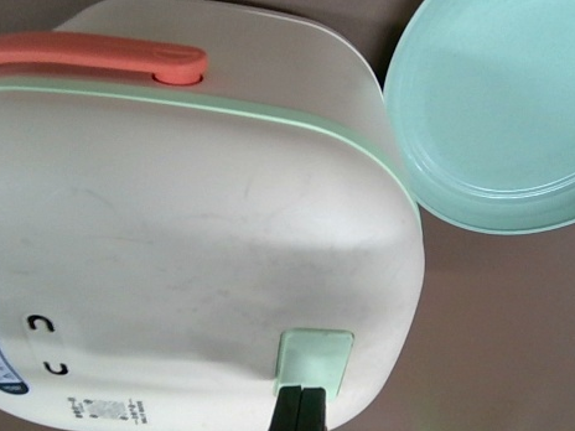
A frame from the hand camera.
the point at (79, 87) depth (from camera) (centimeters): 15
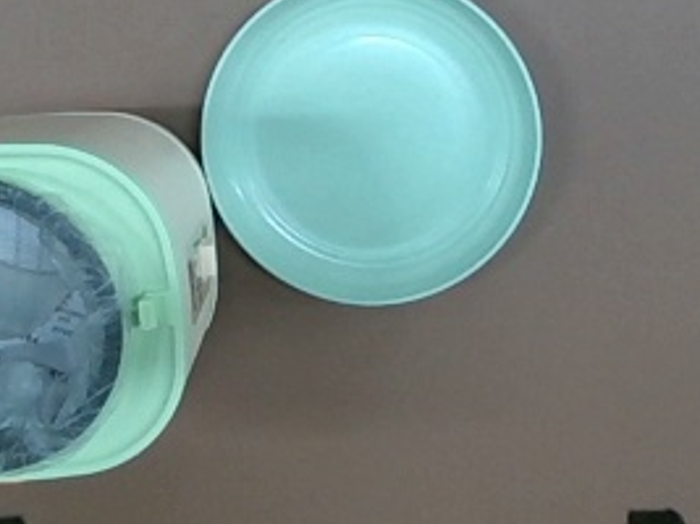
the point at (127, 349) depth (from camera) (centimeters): 46
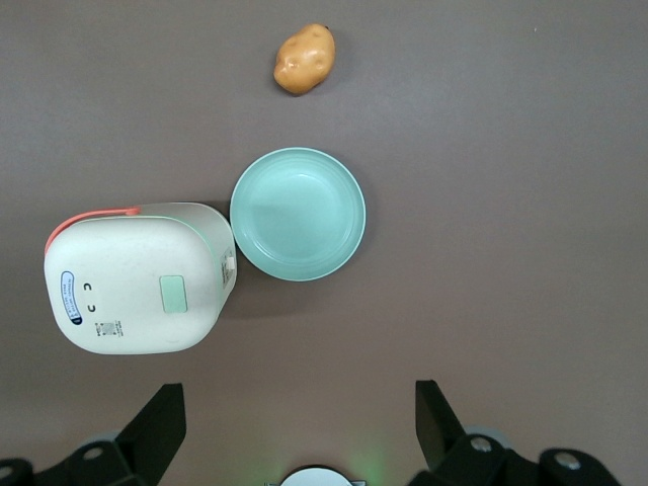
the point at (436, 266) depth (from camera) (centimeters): 62
